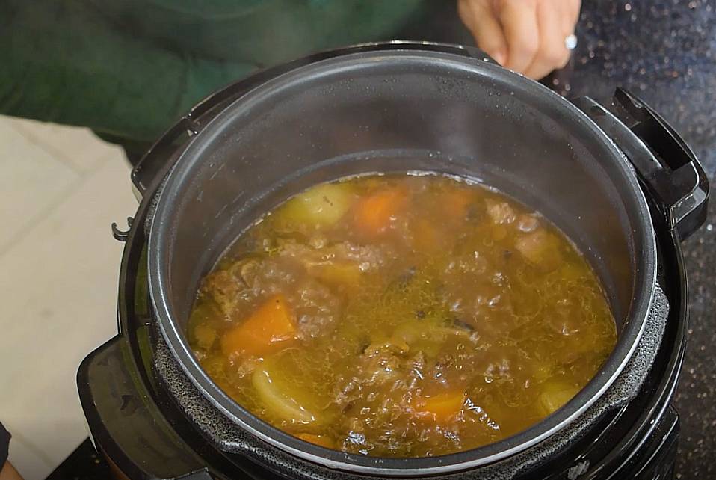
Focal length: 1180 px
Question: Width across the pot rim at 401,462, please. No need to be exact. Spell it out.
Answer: two hundred ten millimetres

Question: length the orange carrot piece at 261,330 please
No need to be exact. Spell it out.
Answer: thirty-nine millimetres

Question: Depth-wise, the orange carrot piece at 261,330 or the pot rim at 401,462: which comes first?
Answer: the pot rim

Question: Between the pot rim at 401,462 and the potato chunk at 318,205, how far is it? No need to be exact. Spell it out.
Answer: two hundred seven millimetres

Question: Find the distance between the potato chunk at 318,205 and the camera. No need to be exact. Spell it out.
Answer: six hundred forty-two millimetres

